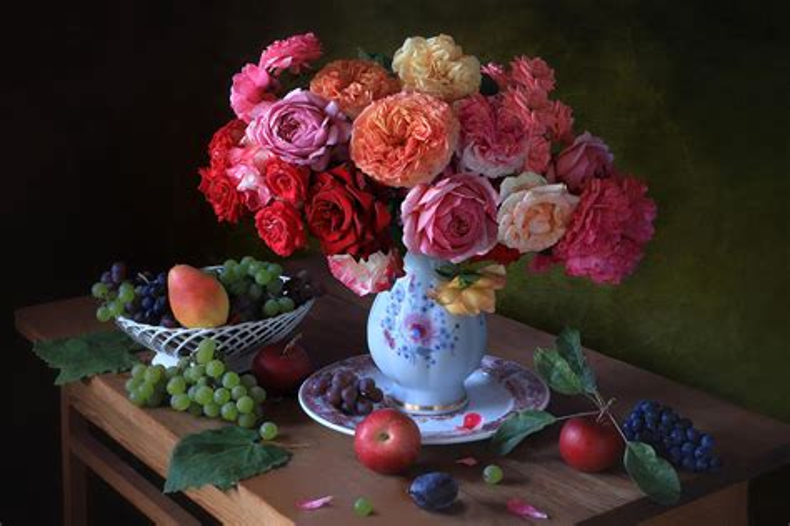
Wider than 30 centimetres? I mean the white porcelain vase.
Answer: no
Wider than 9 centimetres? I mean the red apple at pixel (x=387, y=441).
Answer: no
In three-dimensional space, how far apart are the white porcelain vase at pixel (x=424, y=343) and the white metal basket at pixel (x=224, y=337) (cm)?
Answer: 25
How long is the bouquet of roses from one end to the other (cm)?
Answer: 43
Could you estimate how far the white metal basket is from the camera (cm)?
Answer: 194
